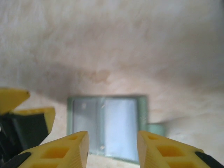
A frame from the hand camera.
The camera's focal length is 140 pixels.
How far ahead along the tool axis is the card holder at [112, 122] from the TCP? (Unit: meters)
~0.118 m.

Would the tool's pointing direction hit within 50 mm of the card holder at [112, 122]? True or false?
False.

